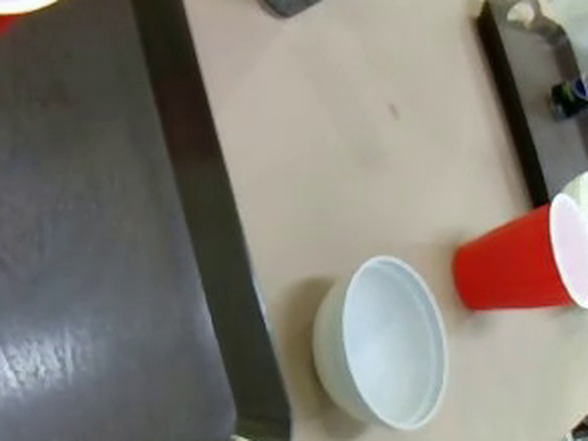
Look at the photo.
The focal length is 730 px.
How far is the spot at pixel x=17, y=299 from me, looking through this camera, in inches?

12.7 in.

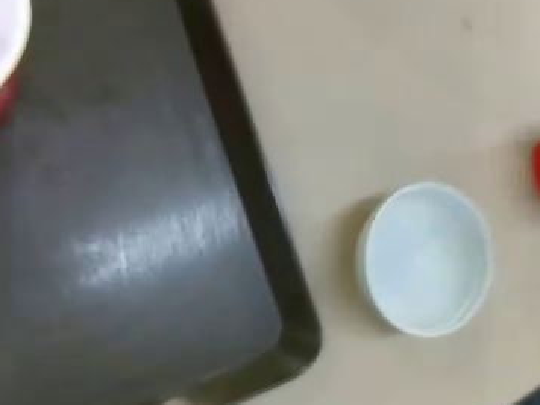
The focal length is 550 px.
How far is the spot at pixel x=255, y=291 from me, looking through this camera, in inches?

15.1 in.

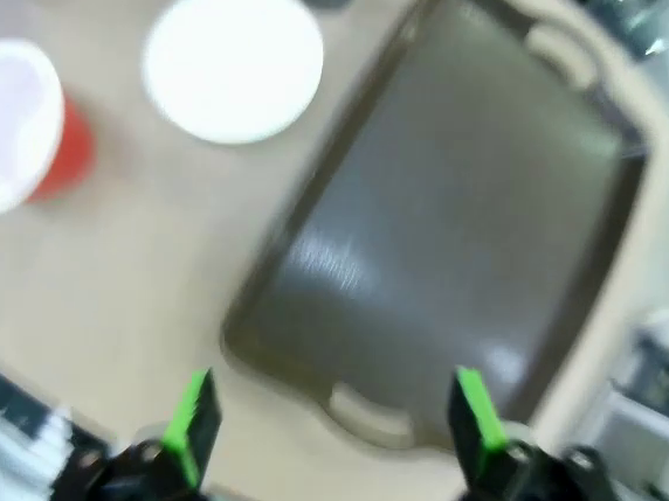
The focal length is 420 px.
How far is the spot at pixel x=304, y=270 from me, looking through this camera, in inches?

12.4 in.

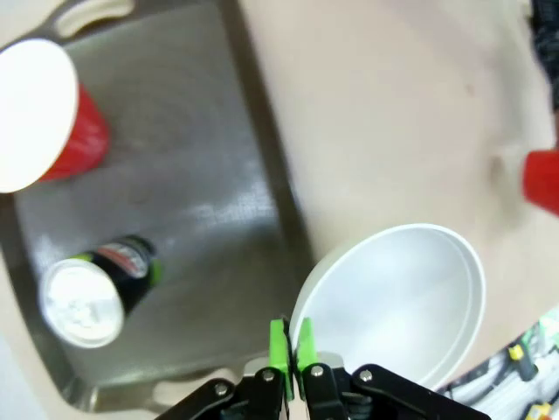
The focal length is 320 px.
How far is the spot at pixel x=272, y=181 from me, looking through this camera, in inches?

10.8 in.

